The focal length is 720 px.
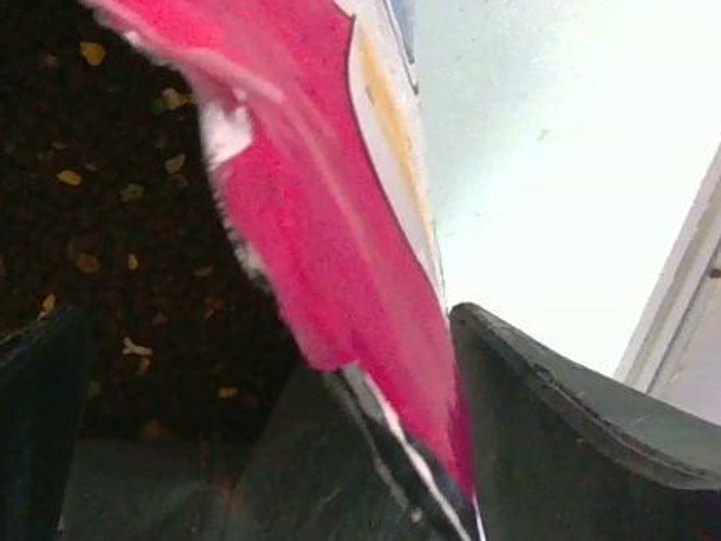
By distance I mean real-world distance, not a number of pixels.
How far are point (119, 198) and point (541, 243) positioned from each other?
263 millimetres

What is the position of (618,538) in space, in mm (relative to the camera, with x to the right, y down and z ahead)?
(26, 28, 80)

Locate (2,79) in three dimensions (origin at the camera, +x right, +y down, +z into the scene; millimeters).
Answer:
(-124, -66, 233)

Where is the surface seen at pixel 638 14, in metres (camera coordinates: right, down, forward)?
(0.147, -0.138, 0.399)

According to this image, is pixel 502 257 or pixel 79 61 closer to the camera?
pixel 79 61

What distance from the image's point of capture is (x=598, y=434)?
86mm

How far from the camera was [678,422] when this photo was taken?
8.8 centimetres

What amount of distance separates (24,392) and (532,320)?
0.381 m

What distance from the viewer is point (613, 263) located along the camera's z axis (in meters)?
0.451

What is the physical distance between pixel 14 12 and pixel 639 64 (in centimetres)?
32.6

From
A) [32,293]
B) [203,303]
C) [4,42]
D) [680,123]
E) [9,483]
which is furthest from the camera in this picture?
[680,123]

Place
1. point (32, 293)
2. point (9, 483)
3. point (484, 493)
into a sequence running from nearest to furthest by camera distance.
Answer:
point (9, 483)
point (484, 493)
point (32, 293)

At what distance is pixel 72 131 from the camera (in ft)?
0.799

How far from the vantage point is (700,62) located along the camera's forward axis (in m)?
0.417

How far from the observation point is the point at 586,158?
0.422 meters

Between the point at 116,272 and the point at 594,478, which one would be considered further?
the point at 116,272

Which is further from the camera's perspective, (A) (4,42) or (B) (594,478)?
(A) (4,42)

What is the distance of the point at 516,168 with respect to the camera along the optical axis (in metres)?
0.415

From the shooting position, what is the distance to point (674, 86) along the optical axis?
1.372ft

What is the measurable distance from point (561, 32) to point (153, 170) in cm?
24.5

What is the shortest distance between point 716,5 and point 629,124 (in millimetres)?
76

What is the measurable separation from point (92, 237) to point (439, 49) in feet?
0.700

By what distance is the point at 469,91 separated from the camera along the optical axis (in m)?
0.392
